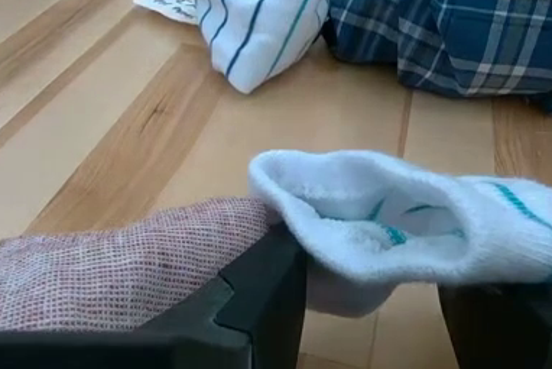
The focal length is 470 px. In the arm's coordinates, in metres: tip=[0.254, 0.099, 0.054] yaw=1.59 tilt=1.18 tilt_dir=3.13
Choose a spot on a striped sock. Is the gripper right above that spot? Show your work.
Striped sock: at (363, 242)
Spot straight below the gripper: (367, 237)
Error right in the picture ~ -0.004 m
Error up in the picture ~ -0.014 m
Picture right, in the arm's axes = (cos(yaw), sin(yaw)) = (cos(1.59), sin(1.59)) = (-0.019, 1.000)
Picture up, in the arm's axes = (-sin(yaw), cos(yaw)) = (-1.000, -0.019)
Move = error right * picture right + error up * picture up = -0.004 * (-0.019, 1.000) + (-0.014) * (-1.000, -0.019) = (0.014, -0.004) m
Target = tip + move = (0.254, 0.099) + (0.014, -0.004) = (0.268, 0.095) m
Distance to move = sqrt(0.014**2 + (-0.004)**2) = 0.015 m
Lined up (within 0.02 m)? 0.015 < 0.02, so yes
